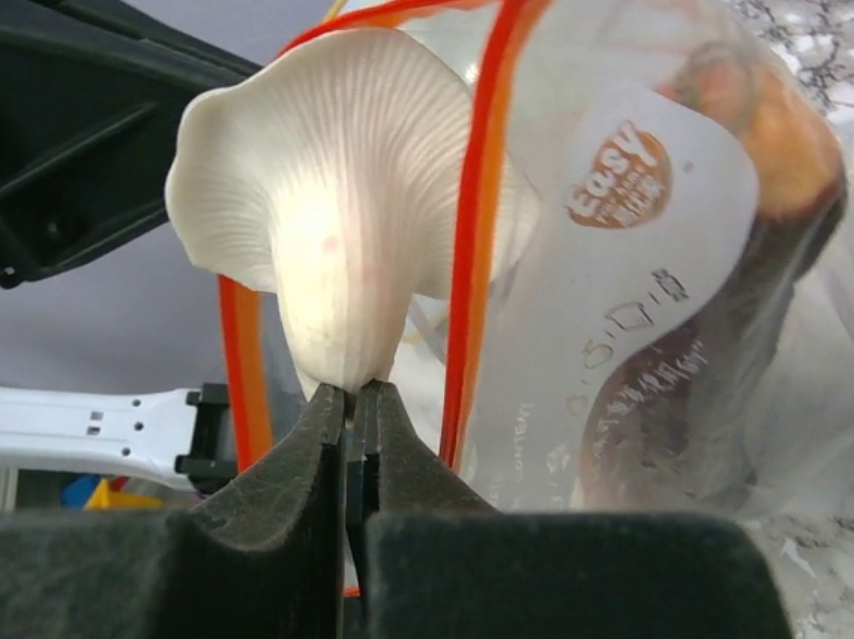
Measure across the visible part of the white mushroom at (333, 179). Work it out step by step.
True size: about 6.0 cm
Opposite edges: (248, 81), (438, 298)
Size in pixels = sqrt((438 - 248)^2 + (298 - 81)^2) = 288 px
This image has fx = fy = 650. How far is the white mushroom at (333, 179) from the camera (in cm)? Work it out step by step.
Distance = focal length * true size / size in pixels = 650 * 6.0 / 288 = 13.5 cm
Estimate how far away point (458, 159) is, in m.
0.135
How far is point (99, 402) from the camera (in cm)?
44.9
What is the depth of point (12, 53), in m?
0.141
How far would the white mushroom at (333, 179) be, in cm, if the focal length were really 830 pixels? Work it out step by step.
Distance = focal length * true size / size in pixels = 830 * 6.0 / 288 = 17.3 cm
